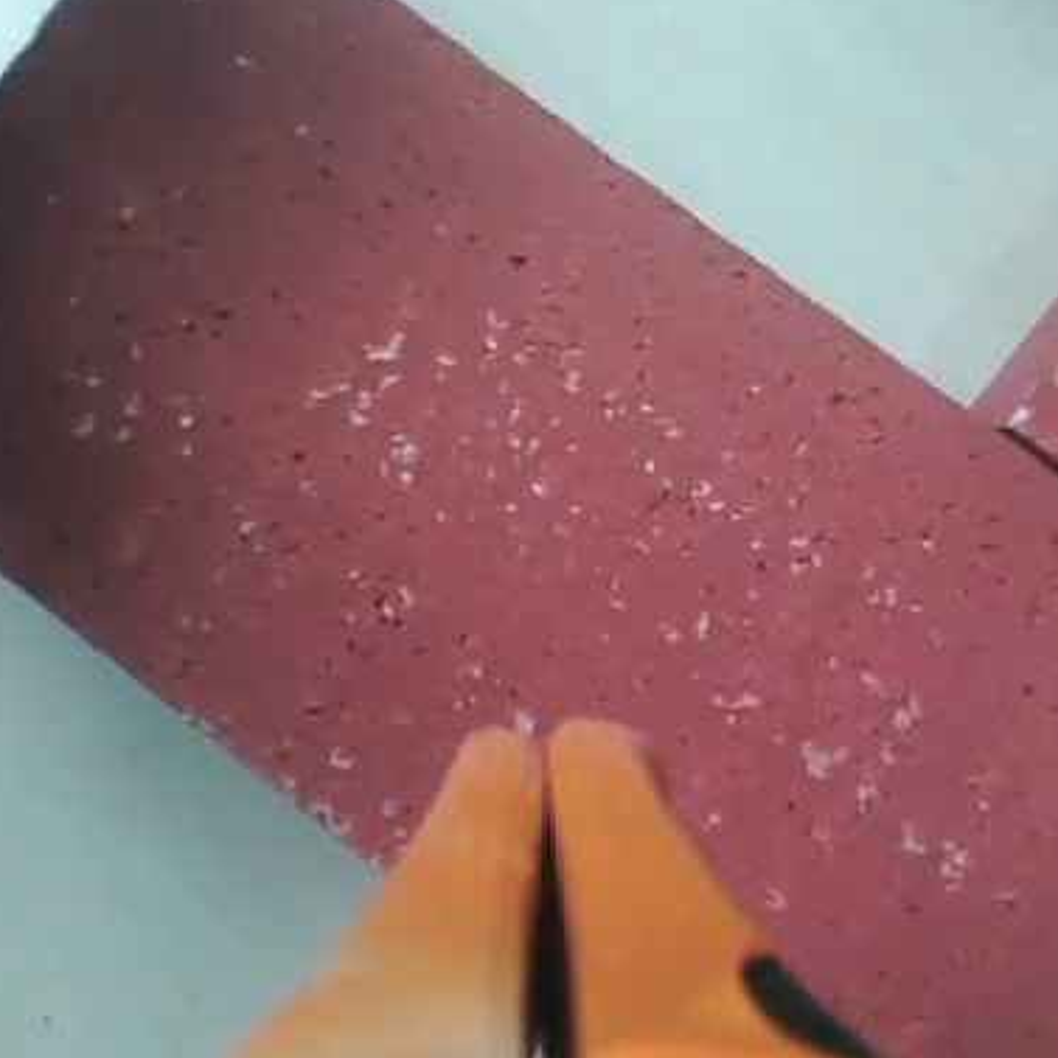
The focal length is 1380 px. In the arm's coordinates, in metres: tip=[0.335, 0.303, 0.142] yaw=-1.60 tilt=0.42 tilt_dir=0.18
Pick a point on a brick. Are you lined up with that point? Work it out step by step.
Brick: at (304, 366)
Going straight down, the gripper lands at: (603, 697)
Gap right in the image ≈ -0.051 m
Gap up in the image ≈ 0.054 m
Image right, in the arm's axes = (cos(yaw), sin(yaw)) = (cos(-1.60), sin(-1.60)) = (-0.029, -1.000)
Image up, in the arm's axes = (-sin(yaw), cos(yaw)) = (1.000, -0.029)
Move = gap right × image right + gap up × image up = -0.051 × (-0.029, -1.000) + 0.054 × (1.000, -0.029) = (0.055, 0.049) m
New position = tip + move = (0.335, 0.303) + (0.055, 0.049) = (0.390, 0.352) m
Length of the move = √(0.055² + 0.049²) = 0.074 m
Lined up (within 0.02 m)? 0.074 ≥ 0.02, so no
